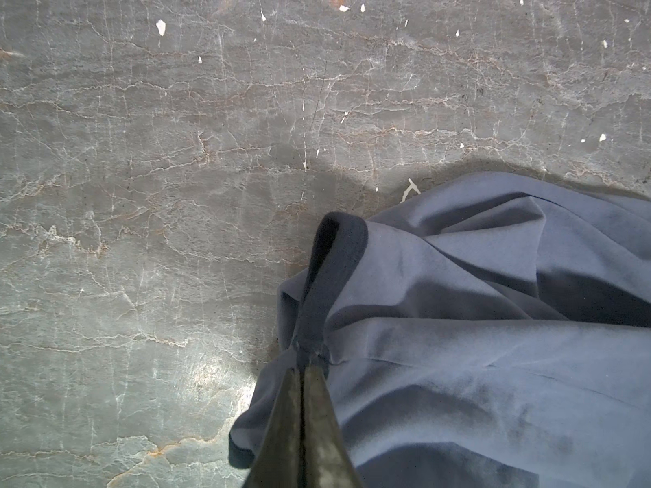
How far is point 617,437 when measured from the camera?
0.614 ft

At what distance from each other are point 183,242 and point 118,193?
0.176 ft

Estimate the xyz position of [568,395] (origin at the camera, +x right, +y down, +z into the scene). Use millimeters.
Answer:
(148, 86, 183)

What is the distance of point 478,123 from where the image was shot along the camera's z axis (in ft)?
0.696

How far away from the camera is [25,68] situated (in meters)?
0.165

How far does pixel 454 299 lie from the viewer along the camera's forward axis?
0.600ft

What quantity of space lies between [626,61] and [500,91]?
0.363 ft

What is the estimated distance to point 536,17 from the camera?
223mm

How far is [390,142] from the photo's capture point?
0.662ft

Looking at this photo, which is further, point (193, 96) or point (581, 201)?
point (581, 201)

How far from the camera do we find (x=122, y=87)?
0.175m

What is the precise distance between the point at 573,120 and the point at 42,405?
16.54 inches

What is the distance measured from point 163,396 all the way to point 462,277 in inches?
8.18

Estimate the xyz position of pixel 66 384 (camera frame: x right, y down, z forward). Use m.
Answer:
(-0.168, 0.085, 0.165)

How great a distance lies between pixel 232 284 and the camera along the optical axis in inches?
7.18

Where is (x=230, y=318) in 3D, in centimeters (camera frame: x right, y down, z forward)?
(-6.5, 4.7, 18.2)

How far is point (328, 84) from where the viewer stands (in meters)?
0.196

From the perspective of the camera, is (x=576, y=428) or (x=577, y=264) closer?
(x=576, y=428)

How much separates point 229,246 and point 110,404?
12.2cm

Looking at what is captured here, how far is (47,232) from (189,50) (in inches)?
5.94
